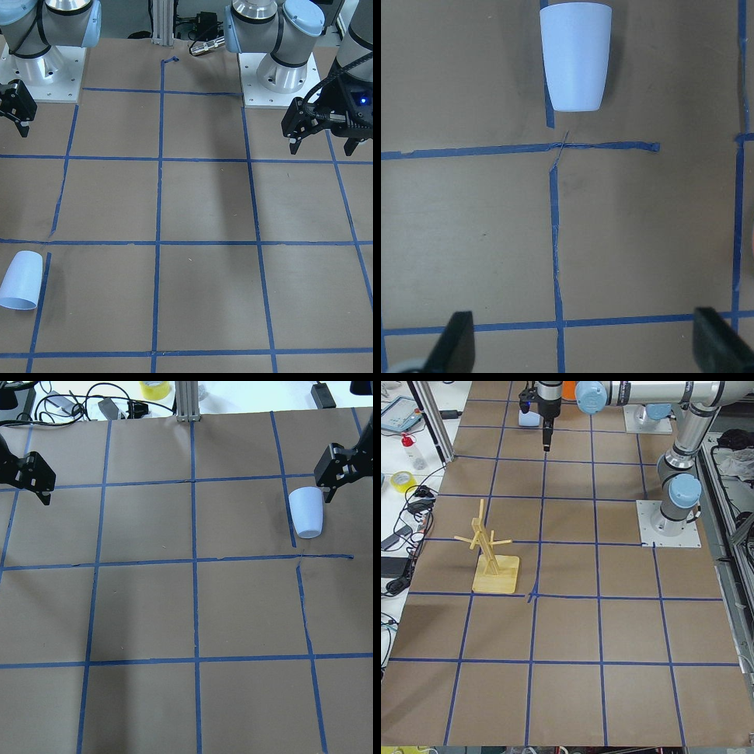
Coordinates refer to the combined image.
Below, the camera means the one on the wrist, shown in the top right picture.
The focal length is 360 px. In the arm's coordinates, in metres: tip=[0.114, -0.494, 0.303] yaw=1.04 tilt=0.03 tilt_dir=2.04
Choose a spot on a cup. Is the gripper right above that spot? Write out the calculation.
Cup: at (576, 54)
Going straight down, the gripper lands at: (562, 212)
Offset right in the image: about 0.017 m
Offset up in the image: about 0.179 m
Image right, in the arm's axes = (cos(yaw), sin(yaw)) = (cos(1.04), sin(1.04)) = (0.506, 0.862)
Image up, in the arm's axes = (-sin(yaw), cos(yaw)) = (-0.862, 0.506)
Move = offset right * image right + offset up * image up = 0.017 * (0.506, 0.862) + 0.179 * (-0.862, 0.506) = (-0.146, 0.105) m
Goal = tip + move = (0.114, -0.494) + (-0.146, 0.105) = (-0.032, -0.389) m
Length of the move = sqrt((-0.146)^2 + 0.105^2) = 0.180 m
Lined up (within 0.02 m)? 0.180 >= 0.02, so no
